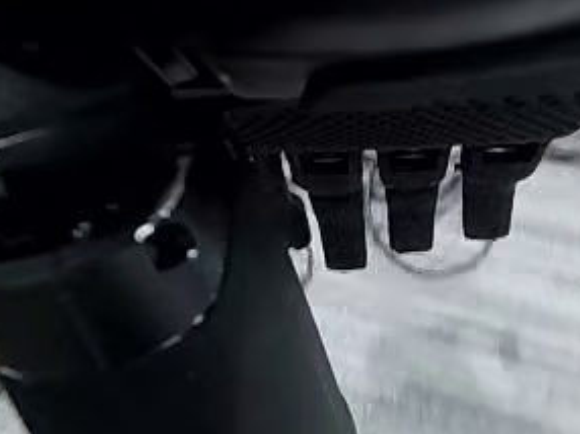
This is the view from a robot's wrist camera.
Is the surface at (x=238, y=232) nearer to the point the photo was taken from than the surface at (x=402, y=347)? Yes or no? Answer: yes
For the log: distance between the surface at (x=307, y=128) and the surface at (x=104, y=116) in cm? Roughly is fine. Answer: 2
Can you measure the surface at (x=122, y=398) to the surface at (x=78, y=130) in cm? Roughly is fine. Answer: 3
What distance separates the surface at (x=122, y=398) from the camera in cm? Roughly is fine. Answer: 7
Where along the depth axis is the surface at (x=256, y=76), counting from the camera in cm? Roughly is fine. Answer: 6
